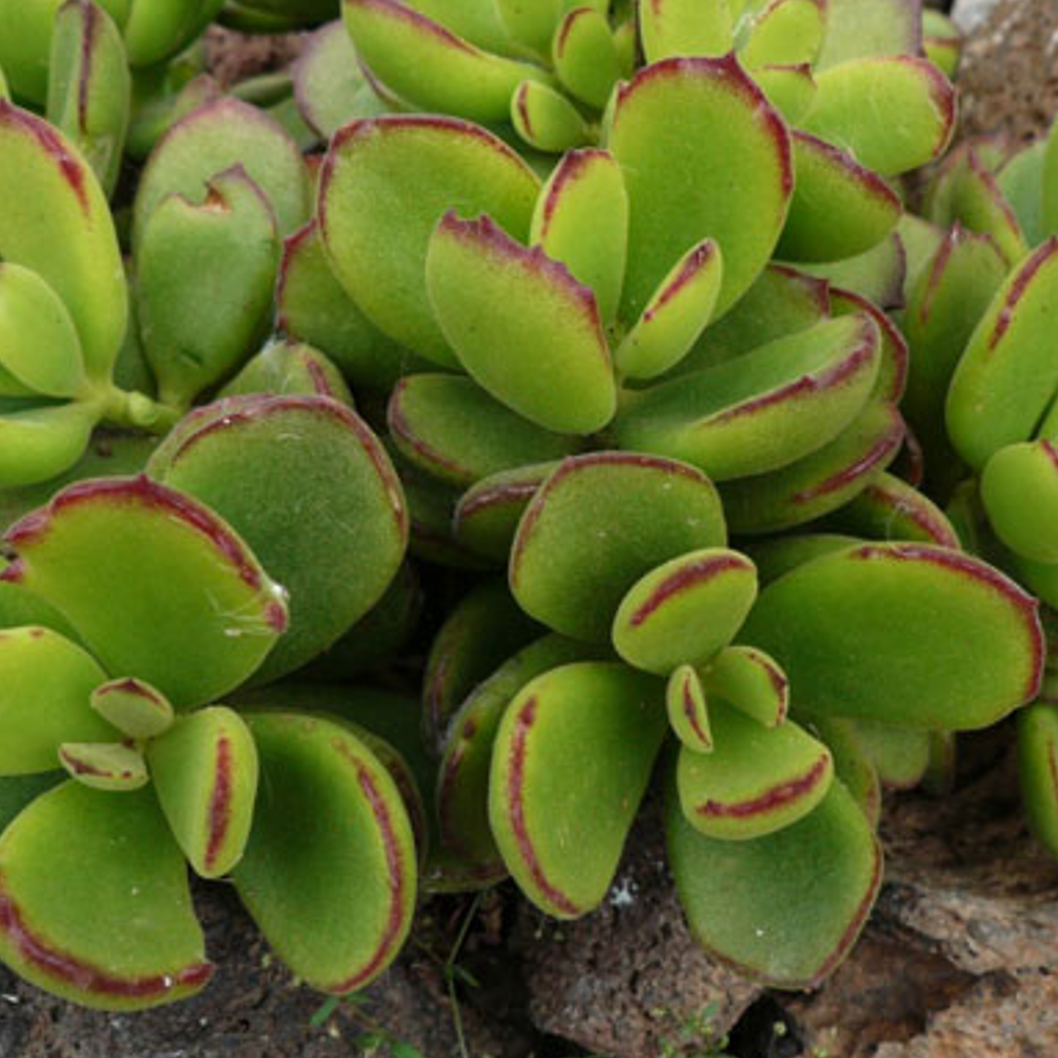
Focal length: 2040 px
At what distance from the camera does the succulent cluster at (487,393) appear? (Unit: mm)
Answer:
The camera is 370mm from the succulent cluster at (487,393).
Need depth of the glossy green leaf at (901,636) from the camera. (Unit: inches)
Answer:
It's about 13.4in away.
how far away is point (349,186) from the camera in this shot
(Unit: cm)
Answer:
Estimated at 35.0cm.
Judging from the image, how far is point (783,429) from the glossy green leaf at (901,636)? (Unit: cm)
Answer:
4.0cm
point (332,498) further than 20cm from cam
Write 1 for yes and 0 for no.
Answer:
1
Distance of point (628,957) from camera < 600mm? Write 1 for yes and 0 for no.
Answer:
1
